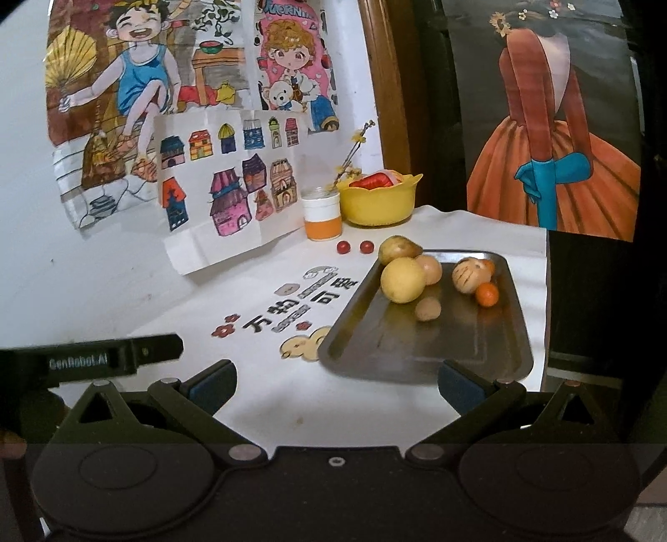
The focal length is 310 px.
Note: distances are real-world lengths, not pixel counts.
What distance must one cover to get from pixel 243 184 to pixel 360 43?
1.783ft

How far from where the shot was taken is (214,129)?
441mm

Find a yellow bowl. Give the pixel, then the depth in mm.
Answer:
[377, 204], 638 mm

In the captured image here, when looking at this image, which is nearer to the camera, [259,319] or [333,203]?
[259,319]

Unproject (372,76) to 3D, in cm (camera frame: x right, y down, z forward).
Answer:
(9.3, -55.8, 68.4)

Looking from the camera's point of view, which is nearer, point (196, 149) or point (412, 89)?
point (196, 149)

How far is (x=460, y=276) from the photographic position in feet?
1.20

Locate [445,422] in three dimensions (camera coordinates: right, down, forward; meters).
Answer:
(0.084, 0.105, 0.216)

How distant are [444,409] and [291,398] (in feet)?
0.43

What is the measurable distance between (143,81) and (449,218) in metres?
0.68

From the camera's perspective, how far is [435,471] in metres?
0.05

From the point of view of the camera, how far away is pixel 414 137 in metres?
0.76

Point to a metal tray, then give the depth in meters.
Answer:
(496, 354), 0.267 meters

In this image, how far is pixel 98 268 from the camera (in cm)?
34.4

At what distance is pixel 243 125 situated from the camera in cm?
48.6

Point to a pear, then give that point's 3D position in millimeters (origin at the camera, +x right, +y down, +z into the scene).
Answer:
(398, 248), at (90, -58, 451)

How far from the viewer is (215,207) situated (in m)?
0.48

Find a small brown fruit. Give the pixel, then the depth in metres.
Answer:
(427, 309), 0.335 metres

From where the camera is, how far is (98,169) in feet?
1.02

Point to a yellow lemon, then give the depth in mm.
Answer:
[402,279], 368 mm

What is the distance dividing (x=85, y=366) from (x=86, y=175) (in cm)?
33.9
